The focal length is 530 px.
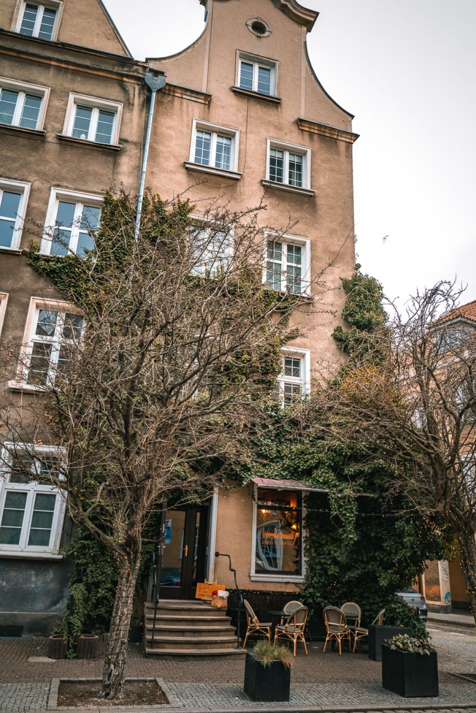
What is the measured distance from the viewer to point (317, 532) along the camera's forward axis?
13.9 m

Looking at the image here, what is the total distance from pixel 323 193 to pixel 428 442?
35.1 feet

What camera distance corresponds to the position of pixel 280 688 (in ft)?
26.9

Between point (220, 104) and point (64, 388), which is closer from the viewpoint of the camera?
point (64, 388)

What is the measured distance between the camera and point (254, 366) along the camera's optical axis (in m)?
14.0

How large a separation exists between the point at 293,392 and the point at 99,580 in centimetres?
707

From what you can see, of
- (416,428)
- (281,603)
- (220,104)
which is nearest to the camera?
(416,428)

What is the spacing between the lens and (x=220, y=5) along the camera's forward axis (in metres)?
19.0

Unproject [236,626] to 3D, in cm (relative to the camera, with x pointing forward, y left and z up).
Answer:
(1260, 4, -644)

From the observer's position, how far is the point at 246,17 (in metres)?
19.2

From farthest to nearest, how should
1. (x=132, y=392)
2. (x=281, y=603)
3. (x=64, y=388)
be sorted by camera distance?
(x=281, y=603)
(x=64, y=388)
(x=132, y=392)

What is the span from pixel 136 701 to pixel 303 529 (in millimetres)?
7250

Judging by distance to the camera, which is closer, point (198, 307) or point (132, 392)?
point (132, 392)

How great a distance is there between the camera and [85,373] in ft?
26.1

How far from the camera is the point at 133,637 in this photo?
1191cm

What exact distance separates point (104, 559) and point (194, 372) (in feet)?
21.3

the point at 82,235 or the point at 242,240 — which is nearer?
the point at 242,240

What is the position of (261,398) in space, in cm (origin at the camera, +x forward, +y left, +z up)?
(1291, -58, -101)

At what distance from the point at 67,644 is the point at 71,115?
46.5 ft

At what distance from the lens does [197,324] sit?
30.7 ft

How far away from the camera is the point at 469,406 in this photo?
9609 mm

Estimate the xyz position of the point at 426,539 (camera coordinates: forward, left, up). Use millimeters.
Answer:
(12977, -4610, -4488)

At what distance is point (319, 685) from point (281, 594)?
163 inches
